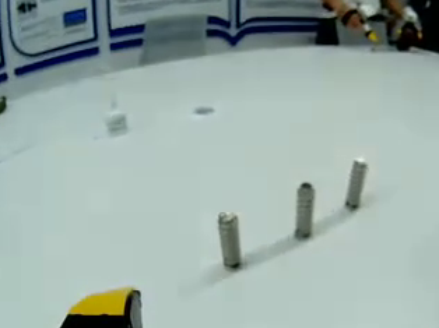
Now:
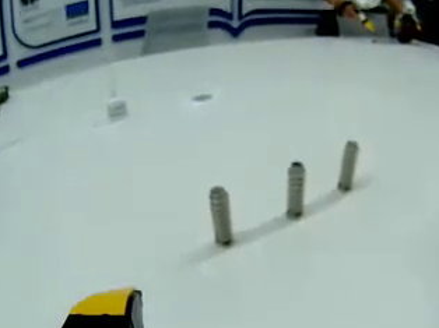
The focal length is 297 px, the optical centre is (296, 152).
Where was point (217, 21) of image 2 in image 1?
[215, 29]
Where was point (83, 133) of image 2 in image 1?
[83, 147]
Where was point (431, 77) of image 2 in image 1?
[431, 86]
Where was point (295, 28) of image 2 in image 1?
[294, 36]
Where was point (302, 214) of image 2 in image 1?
[311, 234]
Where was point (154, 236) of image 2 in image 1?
[161, 258]
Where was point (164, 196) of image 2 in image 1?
[169, 215]
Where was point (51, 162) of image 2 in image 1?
[51, 178]
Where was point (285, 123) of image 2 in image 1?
[289, 138]
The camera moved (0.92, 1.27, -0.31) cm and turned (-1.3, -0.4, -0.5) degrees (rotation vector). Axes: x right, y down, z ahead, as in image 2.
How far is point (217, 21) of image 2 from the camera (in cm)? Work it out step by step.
Match in image 1: (215, 29)
Lens distortion: too large to triangulate
Depth: about 215.3 cm
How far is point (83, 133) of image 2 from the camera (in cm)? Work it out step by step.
Match in image 1: (83, 147)
Lens distortion: too large to triangulate
Depth: about 41.6 cm
